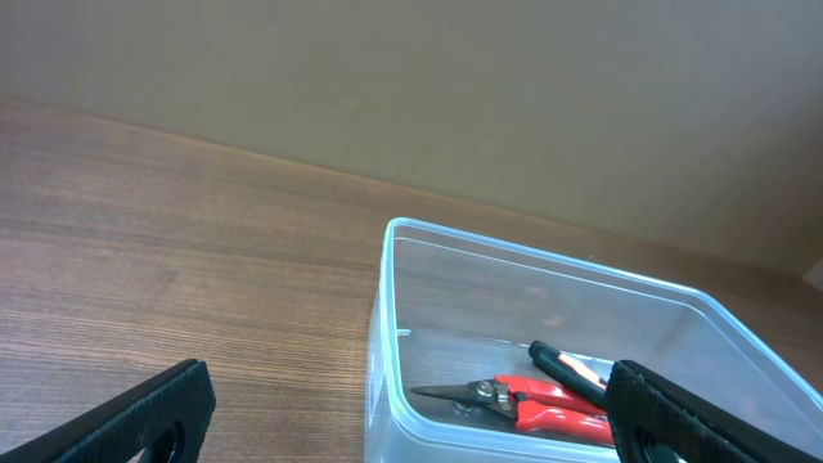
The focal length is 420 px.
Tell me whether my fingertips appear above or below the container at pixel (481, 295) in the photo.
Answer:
Below
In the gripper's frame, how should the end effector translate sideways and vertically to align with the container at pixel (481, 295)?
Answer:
Right 61 millimeters, then down 139 millimeters
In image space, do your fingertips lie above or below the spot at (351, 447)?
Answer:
Above
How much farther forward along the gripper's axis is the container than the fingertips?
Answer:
Approx. 237 millimeters
